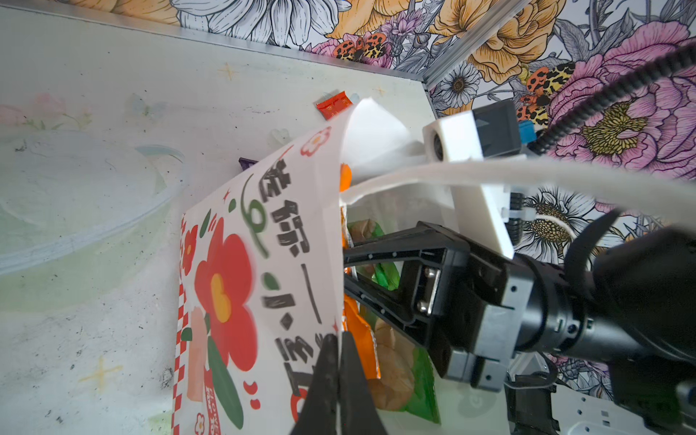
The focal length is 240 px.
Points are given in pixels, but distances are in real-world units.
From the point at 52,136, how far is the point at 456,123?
436 millimetres

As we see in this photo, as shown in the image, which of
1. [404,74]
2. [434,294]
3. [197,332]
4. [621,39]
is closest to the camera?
[434,294]

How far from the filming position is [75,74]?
1.043ft

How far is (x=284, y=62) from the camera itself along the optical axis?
505 millimetres

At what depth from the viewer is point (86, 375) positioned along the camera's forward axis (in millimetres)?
250

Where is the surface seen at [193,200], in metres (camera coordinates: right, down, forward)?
(-0.206, -0.012, 0.345)

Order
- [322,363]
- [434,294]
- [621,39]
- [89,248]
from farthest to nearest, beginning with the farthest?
[621,39] → [89,248] → [434,294] → [322,363]

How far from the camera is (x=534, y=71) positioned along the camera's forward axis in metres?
0.612

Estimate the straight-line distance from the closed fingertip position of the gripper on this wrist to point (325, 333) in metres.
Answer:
0.011

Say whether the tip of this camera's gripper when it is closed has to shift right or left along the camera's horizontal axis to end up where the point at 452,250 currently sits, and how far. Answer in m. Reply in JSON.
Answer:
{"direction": "right", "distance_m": 0.066}

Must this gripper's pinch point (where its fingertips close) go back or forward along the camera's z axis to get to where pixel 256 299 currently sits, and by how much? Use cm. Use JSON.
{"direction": "forward", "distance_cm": 2.6}

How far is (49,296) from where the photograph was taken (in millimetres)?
252

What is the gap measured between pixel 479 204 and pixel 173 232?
0.350m

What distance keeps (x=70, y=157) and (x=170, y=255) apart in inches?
6.18

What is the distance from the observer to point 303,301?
0.097 m

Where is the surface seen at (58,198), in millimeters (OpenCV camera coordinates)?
(-318, -11, 277)

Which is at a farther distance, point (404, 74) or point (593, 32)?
point (404, 74)

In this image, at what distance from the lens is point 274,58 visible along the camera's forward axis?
0.494 m

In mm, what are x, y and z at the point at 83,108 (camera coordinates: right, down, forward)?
(-327, -120, 312)

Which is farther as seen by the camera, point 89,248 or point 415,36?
point 415,36

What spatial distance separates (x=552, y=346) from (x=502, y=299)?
2.76 inches

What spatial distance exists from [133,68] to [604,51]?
884 millimetres

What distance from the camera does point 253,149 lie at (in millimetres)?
414

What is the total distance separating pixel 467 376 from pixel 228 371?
0.132 meters

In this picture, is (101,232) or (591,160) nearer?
(101,232)

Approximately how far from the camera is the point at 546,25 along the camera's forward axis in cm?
58.0

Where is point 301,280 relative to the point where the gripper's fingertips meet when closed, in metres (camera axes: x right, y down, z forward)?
(-0.015, -0.024, 0.004)
